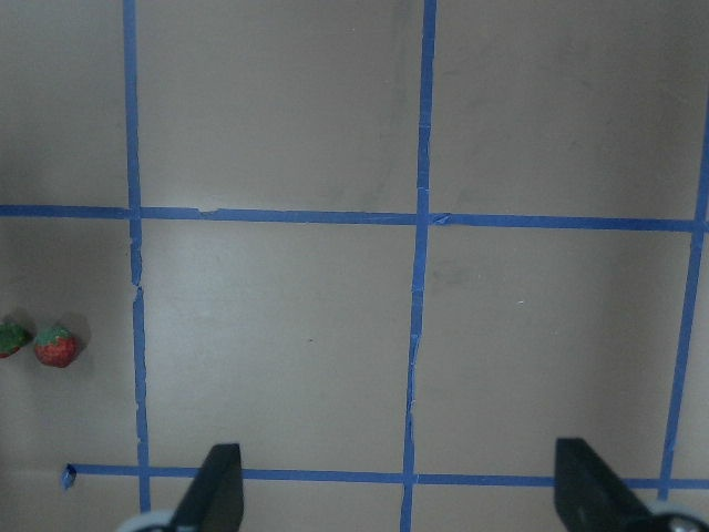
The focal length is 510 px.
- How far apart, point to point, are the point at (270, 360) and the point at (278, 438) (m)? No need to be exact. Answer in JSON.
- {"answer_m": 0.07}
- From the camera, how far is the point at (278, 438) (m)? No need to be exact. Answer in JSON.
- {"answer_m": 0.46}
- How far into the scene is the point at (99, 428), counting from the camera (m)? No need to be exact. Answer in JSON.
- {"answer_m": 0.46}
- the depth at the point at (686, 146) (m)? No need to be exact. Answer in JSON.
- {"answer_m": 0.43}
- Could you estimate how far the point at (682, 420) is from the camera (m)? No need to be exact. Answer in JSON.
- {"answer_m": 0.46}
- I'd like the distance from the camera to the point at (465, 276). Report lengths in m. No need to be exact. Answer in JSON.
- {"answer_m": 0.44}
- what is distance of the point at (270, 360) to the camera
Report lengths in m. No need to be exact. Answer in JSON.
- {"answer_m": 0.45}
